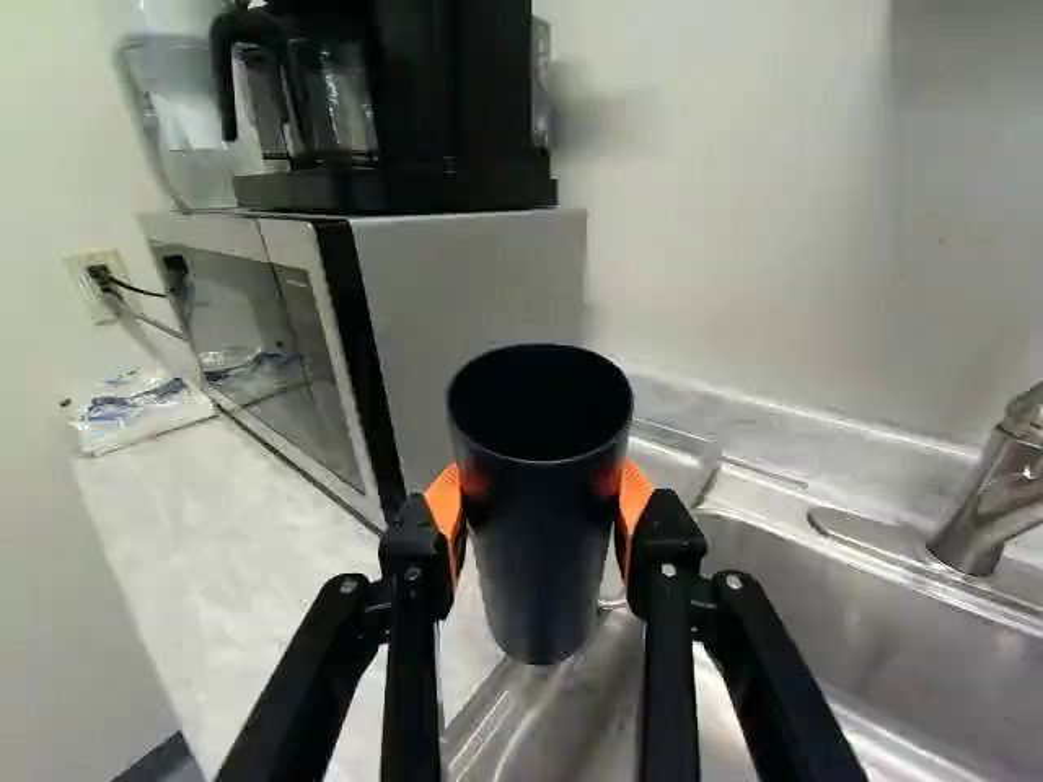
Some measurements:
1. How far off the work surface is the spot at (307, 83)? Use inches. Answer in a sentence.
Relative to the work surface, the height of the spot at (307, 83) is 17.3 in.
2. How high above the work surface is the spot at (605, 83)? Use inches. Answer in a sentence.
The spot at (605, 83) is 18.1 in above the work surface.
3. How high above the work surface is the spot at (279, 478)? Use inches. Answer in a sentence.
Measured up from the work surface, the spot at (279, 478) is at 0.0 in.
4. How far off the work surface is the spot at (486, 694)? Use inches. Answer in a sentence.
The spot at (486, 694) is 0.0 in above the work surface.
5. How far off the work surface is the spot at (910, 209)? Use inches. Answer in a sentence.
The spot at (910, 209) is 12.6 in above the work surface.
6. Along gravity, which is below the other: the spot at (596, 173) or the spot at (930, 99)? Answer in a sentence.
The one that's lower is the spot at (596, 173).
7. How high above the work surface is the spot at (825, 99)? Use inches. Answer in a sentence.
The spot at (825, 99) is 16.5 in above the work surface.
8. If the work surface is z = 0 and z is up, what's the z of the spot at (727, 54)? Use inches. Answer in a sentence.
Relative to the work surface, the height of the spot at (727, 54) is 18.5 in.
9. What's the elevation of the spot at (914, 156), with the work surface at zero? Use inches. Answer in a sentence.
Relative to the work surface, the height of the spot at (914, 156) is 14.5 in.
